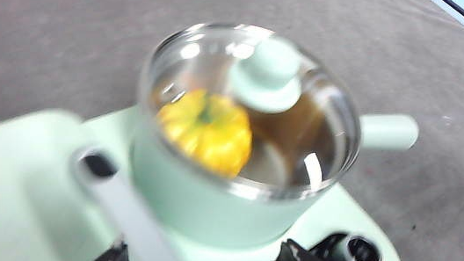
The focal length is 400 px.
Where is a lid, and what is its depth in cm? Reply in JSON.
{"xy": [238, 100], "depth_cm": 26.4}
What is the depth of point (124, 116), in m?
0.36
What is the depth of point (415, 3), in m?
0.75
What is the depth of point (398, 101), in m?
0.56
